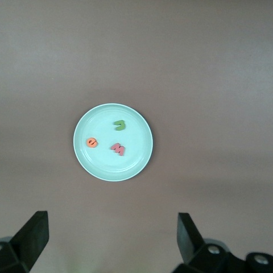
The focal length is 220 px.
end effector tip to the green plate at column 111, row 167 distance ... 0.419 m
